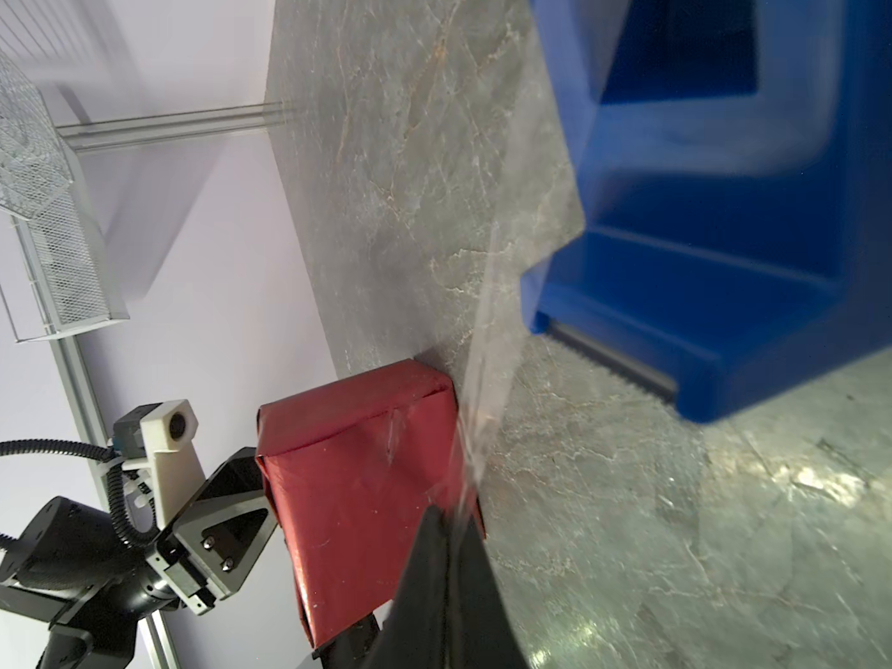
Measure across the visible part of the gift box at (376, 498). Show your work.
Actual size ~ 12.6 cm
Endpoints: (280, 526), (462, 475)
Size in the image = sqrt((462 - 280)**2 + (526 - 475)**2) = 189 px
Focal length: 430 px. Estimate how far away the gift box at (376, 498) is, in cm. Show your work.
Distance = focal length * actual size / size in the image = 430 * 12.6 / 189 = 28.7 cm
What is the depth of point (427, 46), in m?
0.23
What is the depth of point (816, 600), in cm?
12.3
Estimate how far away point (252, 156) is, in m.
0.80
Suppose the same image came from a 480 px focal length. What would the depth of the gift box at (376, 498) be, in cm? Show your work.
Distance = focal length * actual size / size in the image = 480 * 12.6 / 189 = 32.0 cm
